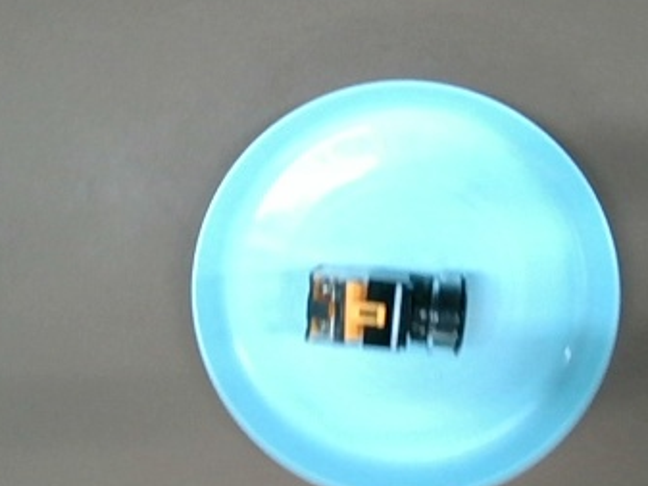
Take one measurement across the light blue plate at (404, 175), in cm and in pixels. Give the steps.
Real size ≈ 18.5 cm
Edge pixels: (193, 292), (618, 292)
Size in the image = 618 - 193 = 425 px
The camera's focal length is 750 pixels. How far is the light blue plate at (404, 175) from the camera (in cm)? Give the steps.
Depth = focal length * real size / size in the image = 750 * 18.5 / 425 = 32.6 cm
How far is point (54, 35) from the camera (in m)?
0.34
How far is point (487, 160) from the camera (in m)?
0.32
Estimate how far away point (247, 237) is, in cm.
33.4
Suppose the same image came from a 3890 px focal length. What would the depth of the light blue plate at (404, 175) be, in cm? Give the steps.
Depth = focal length * real size / size in the image = 3890 * 18.5 / 425 = 169.3 cm
